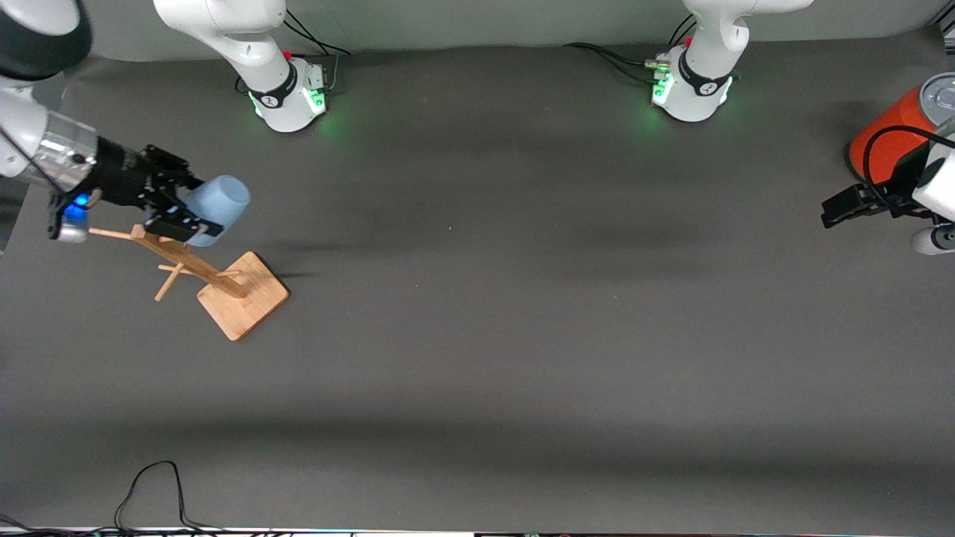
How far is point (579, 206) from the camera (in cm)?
115.4
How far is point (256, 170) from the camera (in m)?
1.23
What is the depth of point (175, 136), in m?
1.28
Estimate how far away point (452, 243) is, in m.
1.14
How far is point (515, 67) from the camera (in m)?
1.30
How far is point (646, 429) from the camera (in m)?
0.97
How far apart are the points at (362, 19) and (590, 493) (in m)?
1.25
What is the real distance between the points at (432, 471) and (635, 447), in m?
0.41
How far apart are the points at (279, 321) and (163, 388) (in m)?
0.28
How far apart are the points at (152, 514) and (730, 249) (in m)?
1.33
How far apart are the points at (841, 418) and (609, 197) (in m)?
0.65
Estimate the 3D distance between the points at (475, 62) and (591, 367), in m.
0.85
